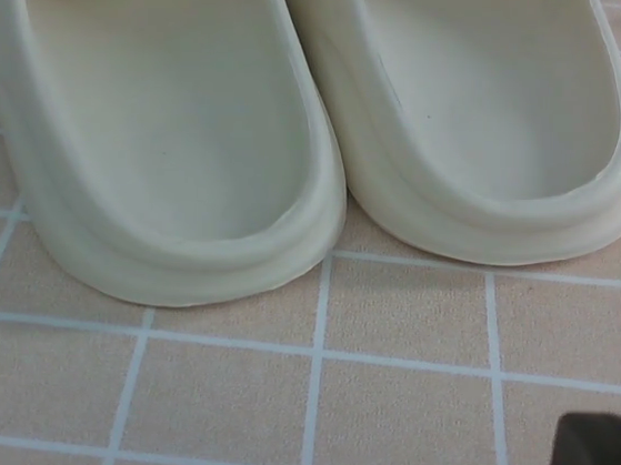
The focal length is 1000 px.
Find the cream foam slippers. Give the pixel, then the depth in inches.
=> x=292, y=57, 12.1 inches
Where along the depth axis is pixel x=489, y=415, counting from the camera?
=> 10.4 inches
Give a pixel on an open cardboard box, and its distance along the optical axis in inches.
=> I can't find the open cardboard box in this picture.
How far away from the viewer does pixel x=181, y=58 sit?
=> 13.2 inches
